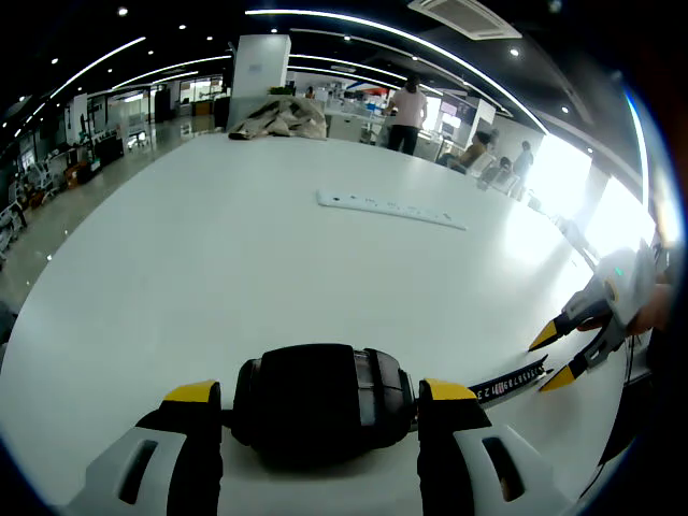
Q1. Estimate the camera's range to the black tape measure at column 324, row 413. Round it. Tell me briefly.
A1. That's 6 cm.

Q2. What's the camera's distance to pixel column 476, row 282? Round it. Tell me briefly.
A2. Roughly 27 cm.

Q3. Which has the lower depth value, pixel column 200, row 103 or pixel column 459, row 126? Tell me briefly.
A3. Pixel column 459, row 126 sits closer.

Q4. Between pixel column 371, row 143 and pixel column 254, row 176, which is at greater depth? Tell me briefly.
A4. Pixel column 371, row 143 is the farther one.

